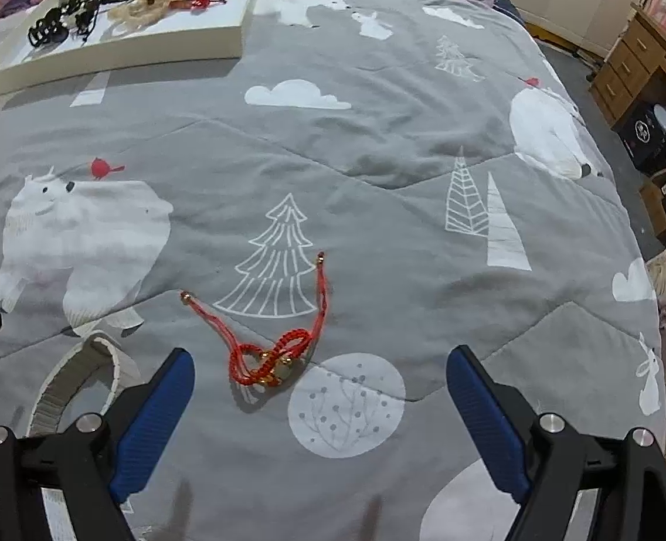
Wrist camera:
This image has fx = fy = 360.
Operator: is point (50, 56) nearer to camera compared to point (15, 264)
(a) Yes
(b) No
Robot: b
Operator: Work out whether point (94, 366) or point (539, 285) is the more distant one.
(a) point (539, 285)
(b) point (94, 366)
Robot: a
Operator: Give me the range from the camera to point (302, 38).
(a) 16.9 cm
(b) 29.2 cm
(c) 87.9 cm
(d) 50.7 cm
Robot: b
Operator: Tell me the distance from the camera to point (39, 77).
(a) 23.5 cm
(b) 32.9 cm
Robot: a
Operator: Taking depth into account, what's the distance between point (539, 285) and point (302, 38)?
(a) 16.5 cm
(b) 29.5 cm
Robot: b
Operator: Depth of point (237, 93) from the viewer?
(a) 44.9 cm
(b) 25.4 cm
Robot: b
